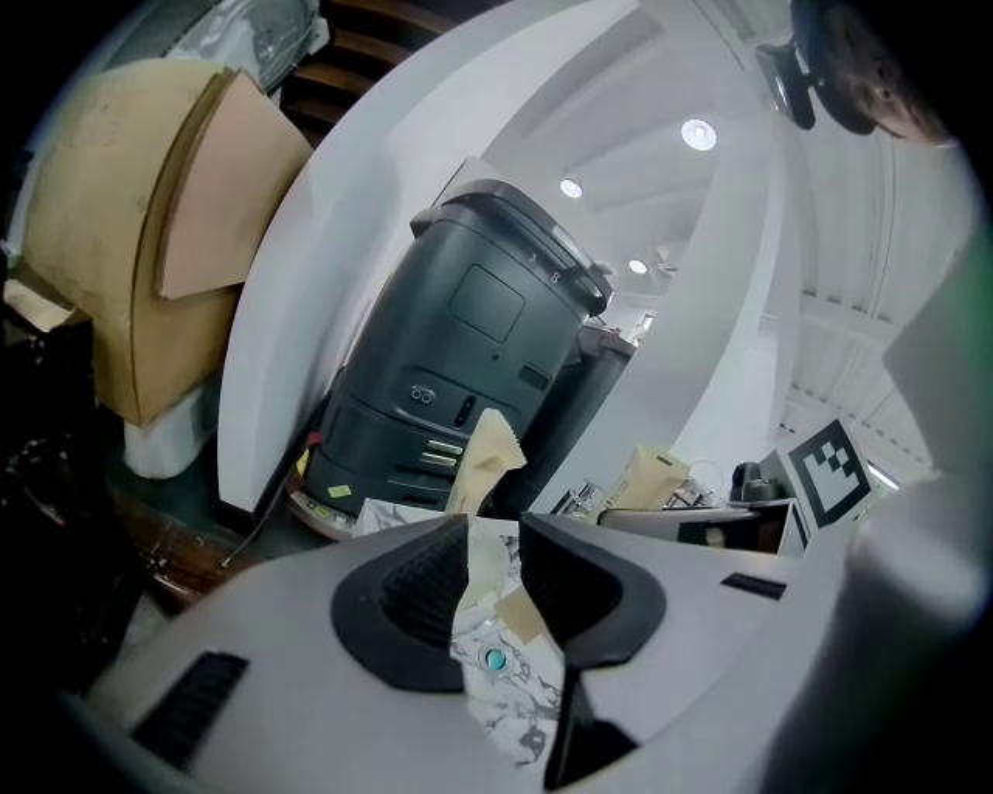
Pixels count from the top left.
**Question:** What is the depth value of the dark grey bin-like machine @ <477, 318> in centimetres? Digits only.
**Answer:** 49.8

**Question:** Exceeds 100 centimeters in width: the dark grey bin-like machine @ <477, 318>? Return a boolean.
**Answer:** false

